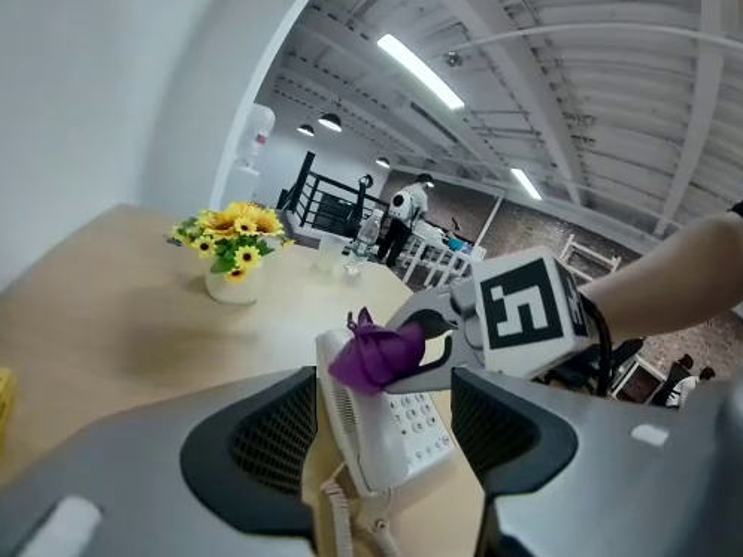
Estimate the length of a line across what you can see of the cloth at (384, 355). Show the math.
Actual span ≈ 7.1 cm
Opposite edges: (349, 340), (415, 369)
Span in pixels = √((415 - 349)² + (369 - 340)²) = 72 px
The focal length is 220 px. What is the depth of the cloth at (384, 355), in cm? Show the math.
Depth = focal length · actual span / span in pixels = 220 · 7.1 / 72 = 21.7 cm
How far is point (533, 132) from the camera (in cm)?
266.5
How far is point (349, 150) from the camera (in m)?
5.38
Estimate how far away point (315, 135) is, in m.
5.06
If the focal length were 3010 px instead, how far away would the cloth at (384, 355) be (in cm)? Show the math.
Depth = focal length · actual span / span in pixels = 3010 · 7.1 / 72 = 296.8 cm
